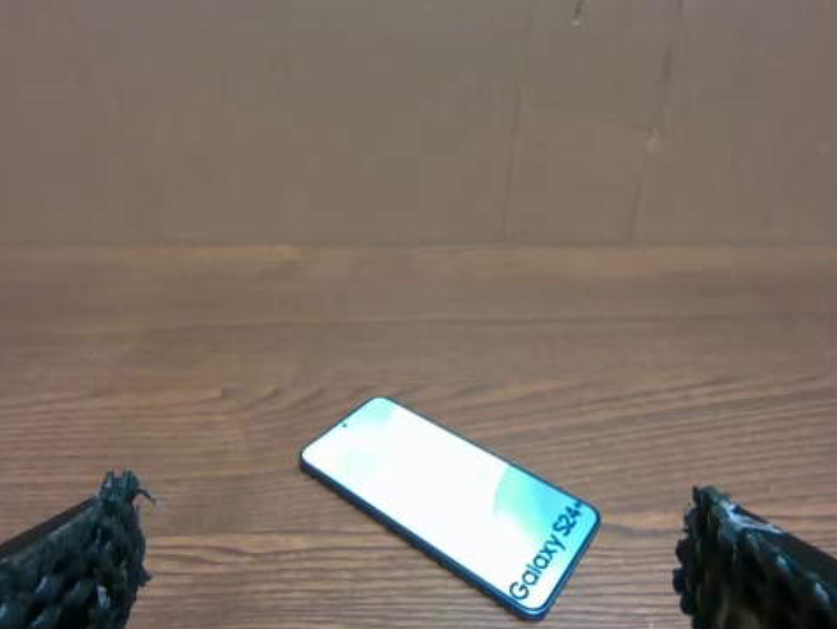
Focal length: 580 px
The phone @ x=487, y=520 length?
about 0.155 m
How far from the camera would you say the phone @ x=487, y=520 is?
about 0.295 m
